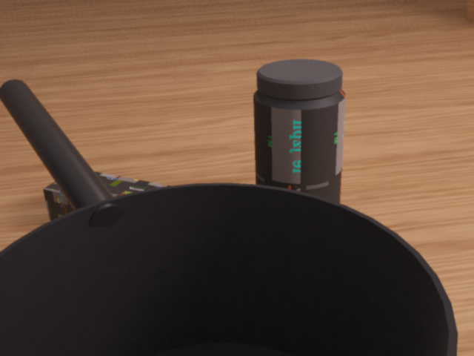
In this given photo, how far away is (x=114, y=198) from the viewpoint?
308mm

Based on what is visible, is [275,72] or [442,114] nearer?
[275,72]

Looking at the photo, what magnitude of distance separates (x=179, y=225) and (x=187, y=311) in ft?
0.201

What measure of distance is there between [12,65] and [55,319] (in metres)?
0.852

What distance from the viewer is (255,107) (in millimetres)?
438

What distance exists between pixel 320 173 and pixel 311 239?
0.433 feet

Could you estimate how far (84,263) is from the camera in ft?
1.007

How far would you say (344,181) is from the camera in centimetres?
57.0

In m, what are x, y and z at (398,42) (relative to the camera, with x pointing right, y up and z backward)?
(0.309, 0.258, -1.087)

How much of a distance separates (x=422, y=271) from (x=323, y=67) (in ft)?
0.750

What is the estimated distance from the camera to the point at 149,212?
1.043 feet

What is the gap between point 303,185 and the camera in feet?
1.433

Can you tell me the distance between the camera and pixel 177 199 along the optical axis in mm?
319

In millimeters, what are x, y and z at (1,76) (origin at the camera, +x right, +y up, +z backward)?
(-405, 175, -980)

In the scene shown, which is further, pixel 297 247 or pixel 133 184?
pixel 133 184

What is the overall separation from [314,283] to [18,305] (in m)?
0.156

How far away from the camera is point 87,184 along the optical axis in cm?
31.7

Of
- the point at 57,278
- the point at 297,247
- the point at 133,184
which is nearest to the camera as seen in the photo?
the point at 57,278

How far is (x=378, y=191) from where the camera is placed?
0.548 metres

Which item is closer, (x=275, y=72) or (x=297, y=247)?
(x=297, y=247)

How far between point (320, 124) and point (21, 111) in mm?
209

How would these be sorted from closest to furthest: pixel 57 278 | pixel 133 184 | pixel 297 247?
pixel 57 278 → pixel 297 247 → pixel 133 184

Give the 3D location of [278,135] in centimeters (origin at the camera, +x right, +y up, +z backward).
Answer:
(3.1, 3.2, -42.4)
